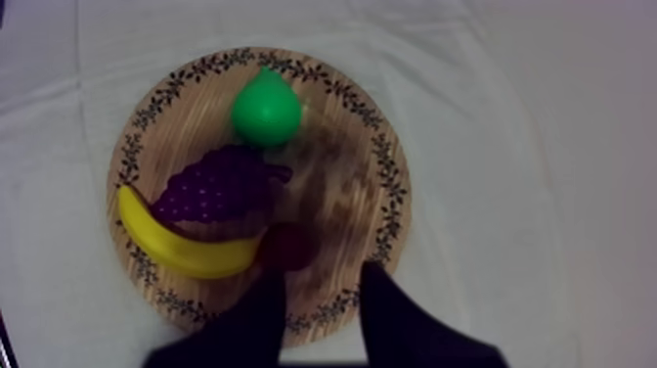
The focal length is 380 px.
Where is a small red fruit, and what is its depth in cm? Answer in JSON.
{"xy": [283, 245], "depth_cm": 32.4}
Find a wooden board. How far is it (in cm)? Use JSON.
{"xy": [337, 196], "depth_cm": 38.4}
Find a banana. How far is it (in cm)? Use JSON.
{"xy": [181, 250], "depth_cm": 30.4}
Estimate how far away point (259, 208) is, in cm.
34.0
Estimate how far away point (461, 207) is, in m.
0.421
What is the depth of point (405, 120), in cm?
41.9
